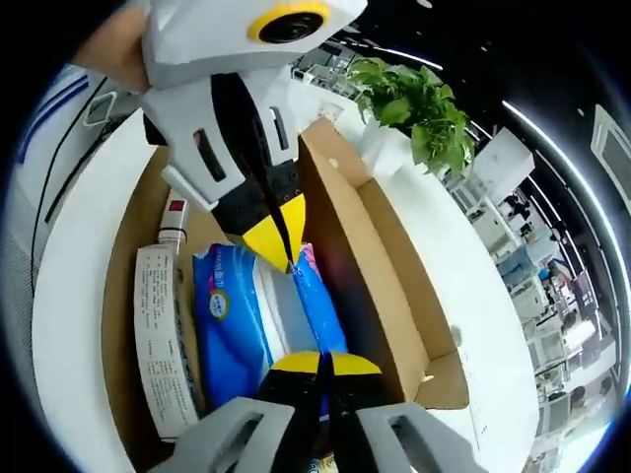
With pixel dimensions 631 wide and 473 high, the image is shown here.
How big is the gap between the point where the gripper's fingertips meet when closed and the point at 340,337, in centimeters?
0.2

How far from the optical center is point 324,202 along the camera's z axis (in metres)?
0.17

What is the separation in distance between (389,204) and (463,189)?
3.05 m

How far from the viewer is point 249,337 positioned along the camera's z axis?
10.2 cm

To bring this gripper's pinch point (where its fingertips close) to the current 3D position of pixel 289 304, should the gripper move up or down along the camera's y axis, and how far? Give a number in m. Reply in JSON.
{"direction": "up", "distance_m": 0.024}

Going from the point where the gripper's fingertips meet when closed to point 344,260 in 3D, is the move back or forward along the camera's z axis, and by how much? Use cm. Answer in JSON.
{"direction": "forward", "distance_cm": 2.4}

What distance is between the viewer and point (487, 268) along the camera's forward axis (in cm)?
56.5

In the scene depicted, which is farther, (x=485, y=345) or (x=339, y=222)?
(x=485, y=345)

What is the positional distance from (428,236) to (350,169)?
246 millimetres

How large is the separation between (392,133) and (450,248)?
315 millimetres

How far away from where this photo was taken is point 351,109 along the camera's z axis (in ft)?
3.28

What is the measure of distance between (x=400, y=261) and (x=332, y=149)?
0.18 metres

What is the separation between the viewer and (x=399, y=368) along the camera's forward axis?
0.365ft

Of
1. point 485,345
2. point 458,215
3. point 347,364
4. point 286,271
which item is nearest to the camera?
point 347,364

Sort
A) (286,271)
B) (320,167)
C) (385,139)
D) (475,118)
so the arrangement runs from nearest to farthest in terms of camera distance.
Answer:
(286,271) → (320,167) → (385,139) → (475,118)

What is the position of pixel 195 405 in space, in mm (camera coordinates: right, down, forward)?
(-69, 81, 72)

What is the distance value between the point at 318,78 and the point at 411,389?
6042mm

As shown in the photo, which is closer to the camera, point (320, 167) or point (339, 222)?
point (339, 222)

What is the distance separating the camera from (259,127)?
0.09 m

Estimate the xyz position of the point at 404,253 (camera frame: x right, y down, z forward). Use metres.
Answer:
(0.109, 0.000, 0.274)

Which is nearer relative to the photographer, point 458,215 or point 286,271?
point 286,271

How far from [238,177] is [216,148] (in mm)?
18

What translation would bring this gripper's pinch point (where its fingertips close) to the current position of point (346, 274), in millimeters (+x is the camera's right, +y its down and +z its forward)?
(4, -40, 21)

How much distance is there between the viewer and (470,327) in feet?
1.05

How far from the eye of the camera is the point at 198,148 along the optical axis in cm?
7.1

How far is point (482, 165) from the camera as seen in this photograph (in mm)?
3602

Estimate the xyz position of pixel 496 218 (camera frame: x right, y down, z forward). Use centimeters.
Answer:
(229.7, -47.4, 208.2)
